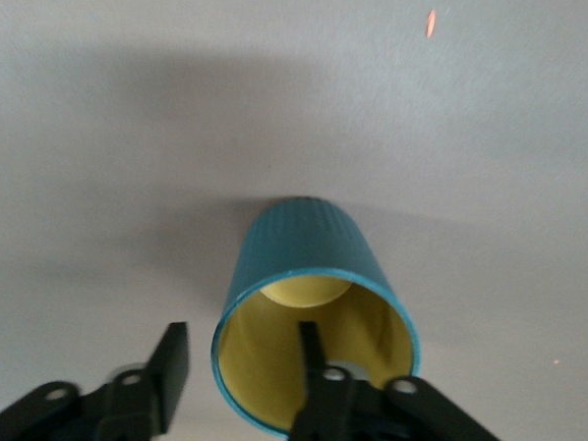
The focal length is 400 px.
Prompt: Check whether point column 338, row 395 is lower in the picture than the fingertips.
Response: Yes.

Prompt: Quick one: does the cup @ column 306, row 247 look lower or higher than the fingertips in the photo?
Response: The cup @ column 306, row 247 is higher in the photo.

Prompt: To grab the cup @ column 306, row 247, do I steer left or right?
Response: My answer: right.

